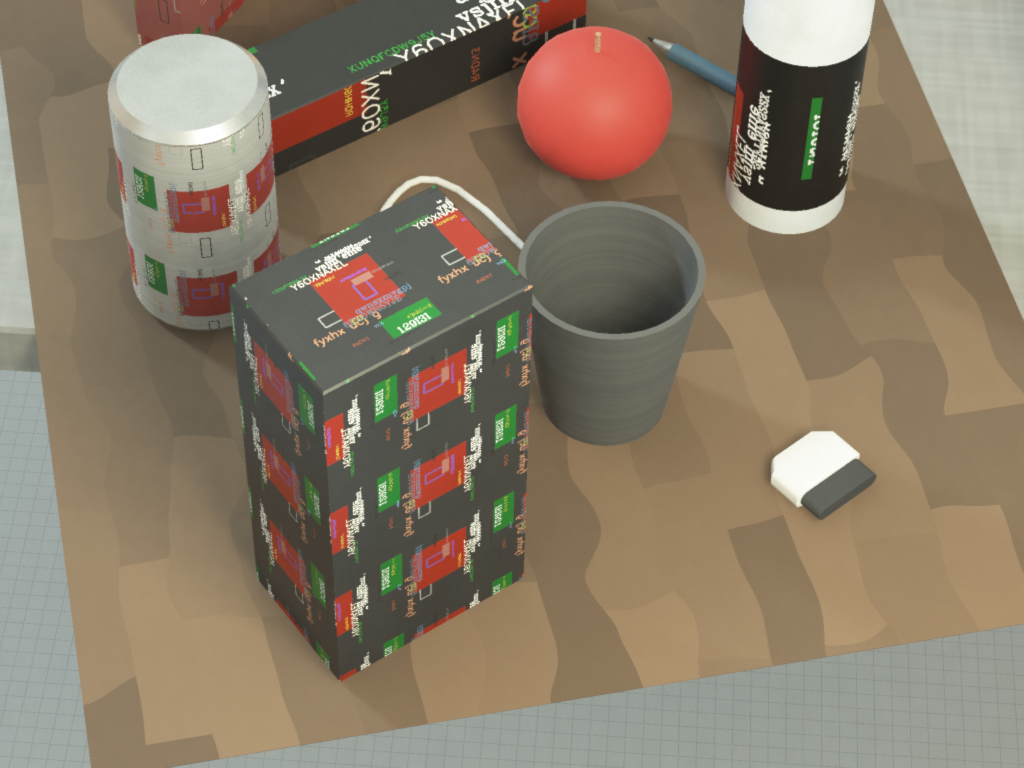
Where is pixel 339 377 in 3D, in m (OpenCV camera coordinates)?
(-0.060, -0.002, 0.942)

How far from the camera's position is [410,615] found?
3.517 feet

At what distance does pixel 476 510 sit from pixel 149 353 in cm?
20.6

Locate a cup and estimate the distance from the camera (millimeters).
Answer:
[609, 293], 1162 millimeters

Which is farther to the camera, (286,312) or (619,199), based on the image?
(619,199)

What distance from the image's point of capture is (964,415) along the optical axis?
116.7 centimetres

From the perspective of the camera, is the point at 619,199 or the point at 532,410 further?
the point at 619,199

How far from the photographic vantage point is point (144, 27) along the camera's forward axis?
129.7 centimetres

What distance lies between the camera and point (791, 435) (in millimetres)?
1159

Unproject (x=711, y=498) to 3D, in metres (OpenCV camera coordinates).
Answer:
(0.084, 0.048, 1.136)

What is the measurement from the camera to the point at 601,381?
3.643ft

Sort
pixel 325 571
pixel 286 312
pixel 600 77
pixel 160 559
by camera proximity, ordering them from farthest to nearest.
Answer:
pixel 600 77, pixel 160 559, pixel 325 571, pixel 286 312

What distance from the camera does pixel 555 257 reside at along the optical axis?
1138mm

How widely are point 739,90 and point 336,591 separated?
0.315 meters

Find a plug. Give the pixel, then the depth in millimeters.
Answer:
(820, 473), 1132 millimeters

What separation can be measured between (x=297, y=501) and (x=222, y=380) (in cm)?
17.2

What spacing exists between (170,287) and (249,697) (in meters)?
0.198

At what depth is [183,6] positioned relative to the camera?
1275mm

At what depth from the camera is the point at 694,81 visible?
4.261 feet
